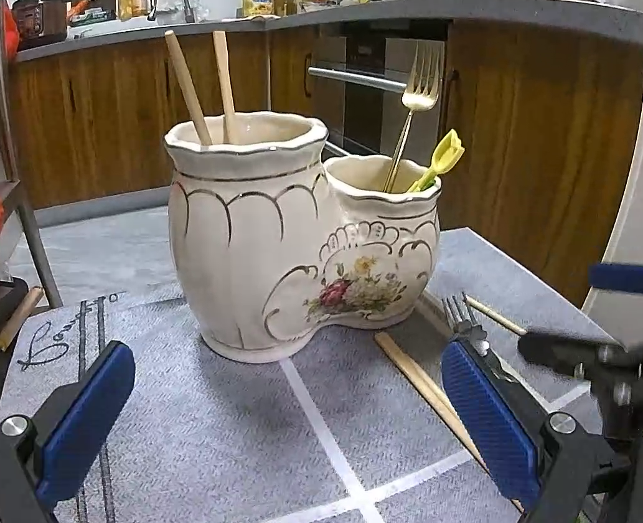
Depth check: is the ceramic holder at x=290, y=248 in front of the spot at pixel x=91, y=192 from the camera's point of view?
Answer:
Yes.
Range to the spot at pixel x=168, y=457? Roughly is fine.
Answer:
I'd say 16 cm.
Work out how far the spot at pixel x=13, y=377 is from the ceramic holder at x=290, y=248. Roughly is fine.
Answer:
It comes to 20 cm.
camera-to-spot at pixel x=408, y=106 minus camera-to-spot at pixel x=13, y=377? Roughly is fine.
Answer:
About 9 cm.
Range to the spot at pixel x=43, y=121? Roughly is fine.
Answer:
The depth is 117 cm.
What's the distance to the spot at pixel x=443, y=261 from the camera position? Roughly is fine.
Answer:
I'd say 34 cm.
What depth would a depth sensor at the camera report for the spot at pixel x=344, y=396? Roughly is fine.
Answer:
I'd say 21 cm.
